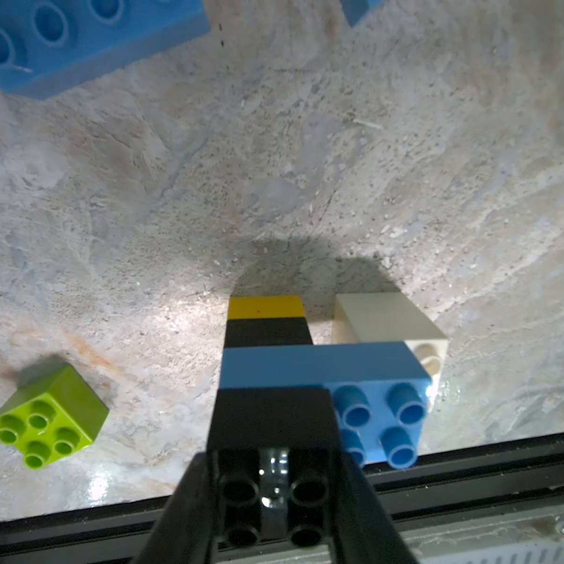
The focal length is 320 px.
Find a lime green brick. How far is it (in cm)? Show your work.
Position in the image: (52, 416)
Edges: (21, 386), (75, 451)
Apparent size = √((75 - 21)² + (451 - 386)²) = 85 px
Real size ≈ 3.7 cm
Distance from the camera = focal length × real size / apparent size = 320 × 3.7 / 85 = 13.9 cm
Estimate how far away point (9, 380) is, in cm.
15.1
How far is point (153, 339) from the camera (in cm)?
14.7
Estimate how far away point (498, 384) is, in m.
0.171
